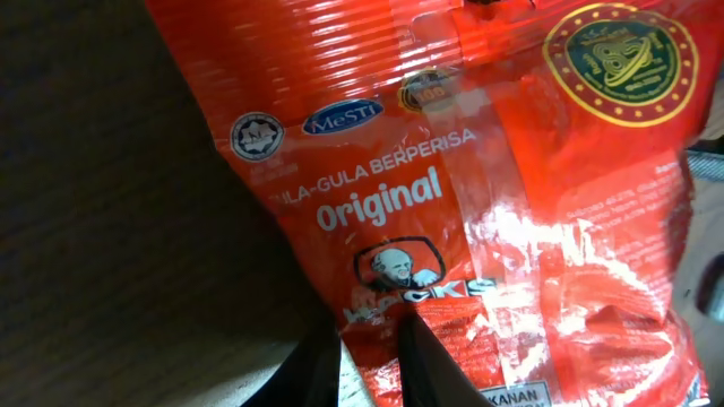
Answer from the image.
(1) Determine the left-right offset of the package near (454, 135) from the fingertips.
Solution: 1.9cm right
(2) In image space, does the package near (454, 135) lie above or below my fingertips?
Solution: above
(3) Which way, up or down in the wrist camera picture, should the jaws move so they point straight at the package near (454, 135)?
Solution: up
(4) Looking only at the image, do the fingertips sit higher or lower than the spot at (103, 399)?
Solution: higher
